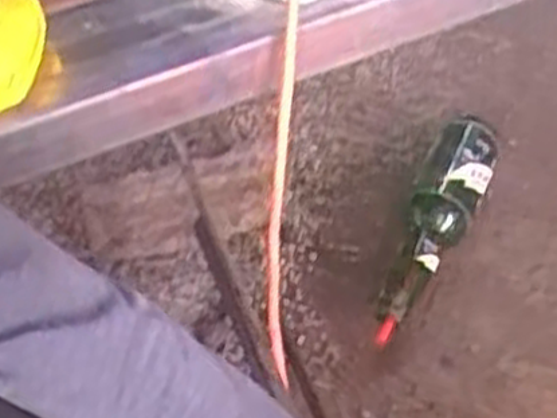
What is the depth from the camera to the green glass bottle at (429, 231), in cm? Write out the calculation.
Edges: (484, 121), (375, 341)
Actual span across the view ≈ 22.8 cm
Span in the image = √((484 - 375)² + (341 - 121)²) = 246 px
Focal length ≈ 1030 px
Depth = focal length · actual span / span in the image = 1030 · 22.8 / 246 = 95.5 cm
